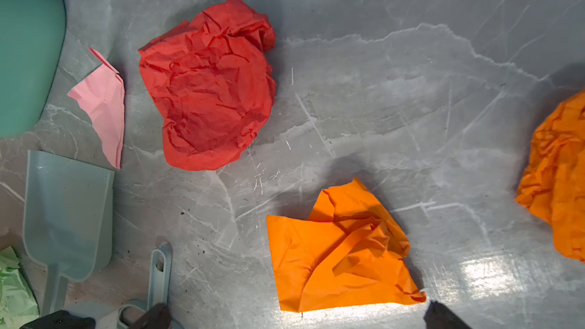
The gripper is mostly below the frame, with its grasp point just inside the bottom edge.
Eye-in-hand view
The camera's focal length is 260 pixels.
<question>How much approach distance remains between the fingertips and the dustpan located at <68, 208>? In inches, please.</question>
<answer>It's 7.5 inches.</answer>
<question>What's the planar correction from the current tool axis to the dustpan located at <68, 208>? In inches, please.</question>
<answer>Move 10.3 inches left and 3.5 inches down.</answer>
